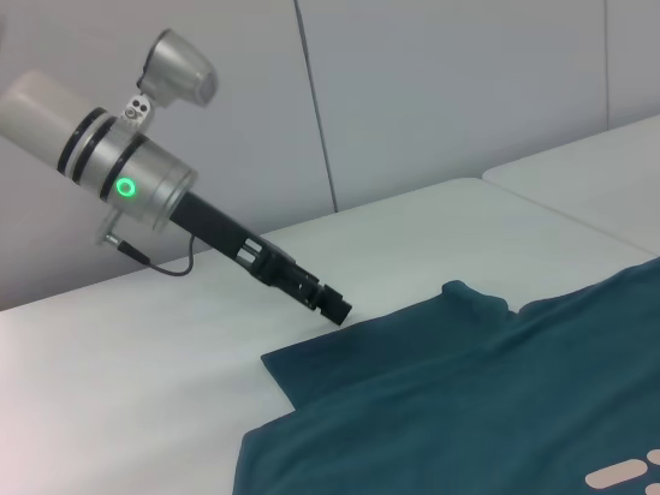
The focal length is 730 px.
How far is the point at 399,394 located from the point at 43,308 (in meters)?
0.436

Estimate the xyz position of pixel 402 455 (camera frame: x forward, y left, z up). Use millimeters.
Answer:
(438, -44, -127)

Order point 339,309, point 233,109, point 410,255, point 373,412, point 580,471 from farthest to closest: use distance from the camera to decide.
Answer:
point 233,109 > point 410,255 > point 339,309 > point 373,412 > point 580,471

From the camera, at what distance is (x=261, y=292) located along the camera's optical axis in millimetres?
699

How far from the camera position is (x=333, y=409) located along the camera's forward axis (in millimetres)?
494

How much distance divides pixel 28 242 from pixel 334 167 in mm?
348

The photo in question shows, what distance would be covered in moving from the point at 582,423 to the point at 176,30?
21.99 inches

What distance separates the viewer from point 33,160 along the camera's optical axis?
2.533 feet

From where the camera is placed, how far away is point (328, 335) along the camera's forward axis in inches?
23.42

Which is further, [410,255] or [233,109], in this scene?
[233,109]

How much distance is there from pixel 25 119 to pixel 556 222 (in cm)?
48.1

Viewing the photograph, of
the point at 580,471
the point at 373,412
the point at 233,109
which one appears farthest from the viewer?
the point at 233,109

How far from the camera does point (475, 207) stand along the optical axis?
2.592ft

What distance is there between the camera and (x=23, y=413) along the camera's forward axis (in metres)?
0.575

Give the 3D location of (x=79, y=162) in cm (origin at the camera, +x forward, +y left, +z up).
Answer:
(48.0, 16.1, 5.4)

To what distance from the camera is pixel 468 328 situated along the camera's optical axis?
0.563 metres

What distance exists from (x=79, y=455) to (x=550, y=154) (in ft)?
2.129

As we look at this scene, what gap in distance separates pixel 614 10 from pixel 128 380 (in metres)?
0.719

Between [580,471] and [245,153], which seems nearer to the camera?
[580,471]

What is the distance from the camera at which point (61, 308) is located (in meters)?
0.755

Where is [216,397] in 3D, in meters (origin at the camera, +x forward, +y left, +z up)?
(0.544, 0.084, -0.112)

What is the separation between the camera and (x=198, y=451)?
19.23 inches

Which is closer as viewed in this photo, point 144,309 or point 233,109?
point 144,309
